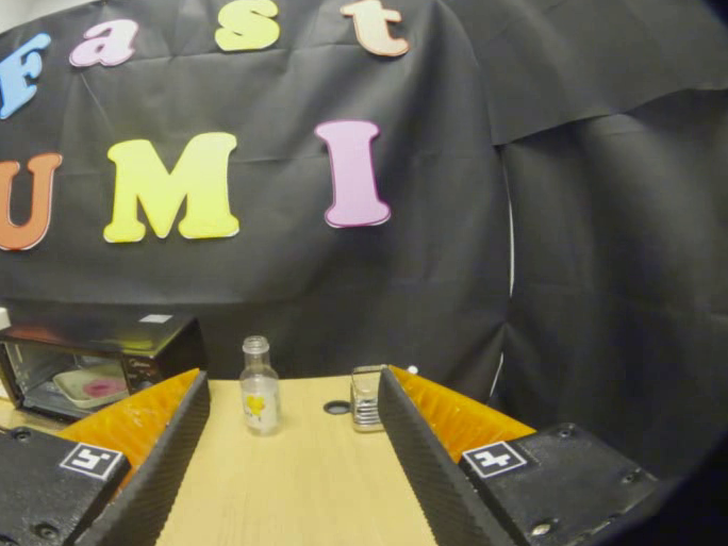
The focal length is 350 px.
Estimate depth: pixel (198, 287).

75.5 cm, roughly.

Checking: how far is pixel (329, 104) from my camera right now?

It's about 79.8 cm away.

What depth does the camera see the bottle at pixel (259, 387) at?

Roughly 47.8 cm from the viewpoint.

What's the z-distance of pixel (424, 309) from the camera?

I'd estimate 88.5 cm.

